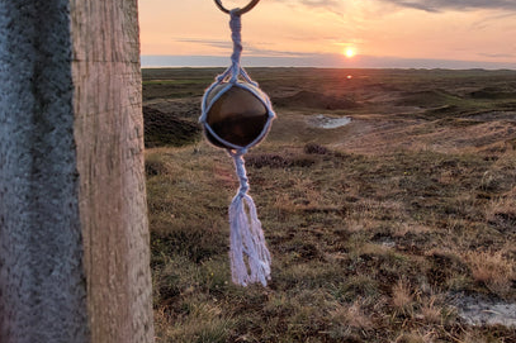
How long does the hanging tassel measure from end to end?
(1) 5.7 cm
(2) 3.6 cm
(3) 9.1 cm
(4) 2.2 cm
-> 1
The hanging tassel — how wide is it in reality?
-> 1.4 cm
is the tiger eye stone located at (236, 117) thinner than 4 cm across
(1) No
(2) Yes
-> 2
